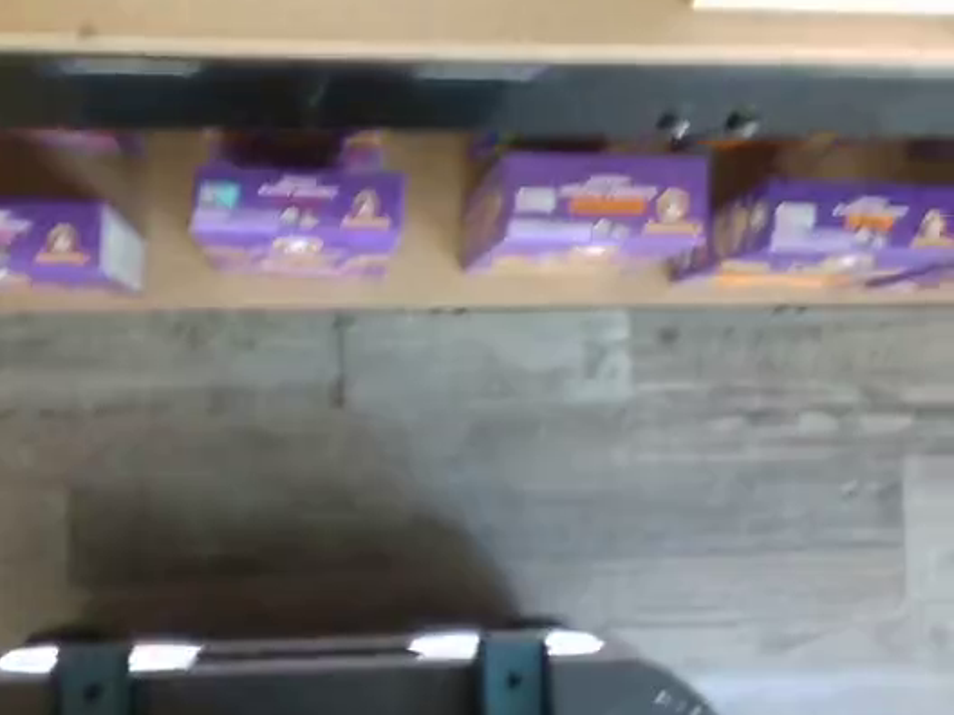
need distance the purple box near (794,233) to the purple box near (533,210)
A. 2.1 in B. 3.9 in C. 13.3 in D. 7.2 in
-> D
